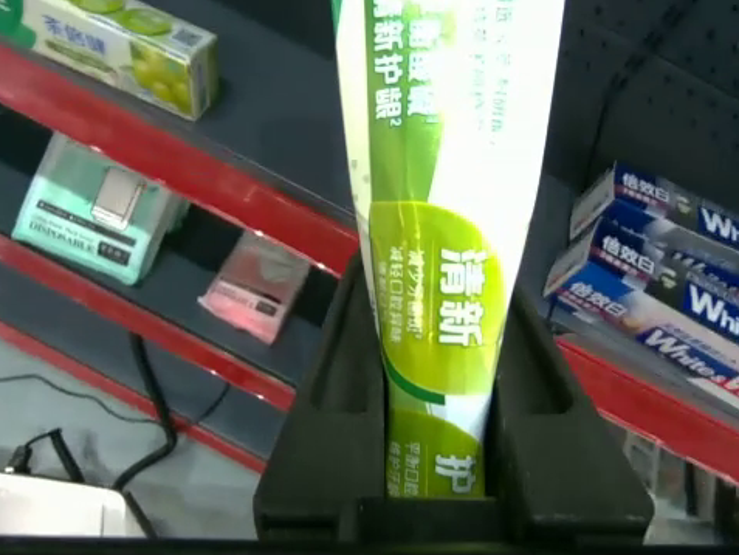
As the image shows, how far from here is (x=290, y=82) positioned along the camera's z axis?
1.299 feet

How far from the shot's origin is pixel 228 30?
40.9cm

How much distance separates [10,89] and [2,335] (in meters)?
0.901

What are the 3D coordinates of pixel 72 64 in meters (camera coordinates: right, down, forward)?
(-0.199, -0.142, 0.345)

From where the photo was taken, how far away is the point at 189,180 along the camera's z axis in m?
0.358

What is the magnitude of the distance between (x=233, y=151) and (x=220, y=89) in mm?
59

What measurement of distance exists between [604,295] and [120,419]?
1.093 meters

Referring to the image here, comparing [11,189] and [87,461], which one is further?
[87,461]

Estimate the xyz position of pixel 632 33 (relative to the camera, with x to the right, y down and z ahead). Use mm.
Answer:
(243, -226, 471)

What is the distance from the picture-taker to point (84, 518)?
847mm

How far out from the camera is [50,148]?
0.702 metres

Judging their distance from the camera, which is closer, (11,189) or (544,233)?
(544,233)

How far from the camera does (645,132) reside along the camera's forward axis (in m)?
0.488

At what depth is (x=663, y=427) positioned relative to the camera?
0.351 m

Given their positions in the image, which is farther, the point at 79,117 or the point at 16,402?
the point at 16,402

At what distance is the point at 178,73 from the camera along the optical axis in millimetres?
319

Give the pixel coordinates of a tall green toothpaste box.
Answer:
[453, 124]

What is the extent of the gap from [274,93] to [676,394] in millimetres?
357
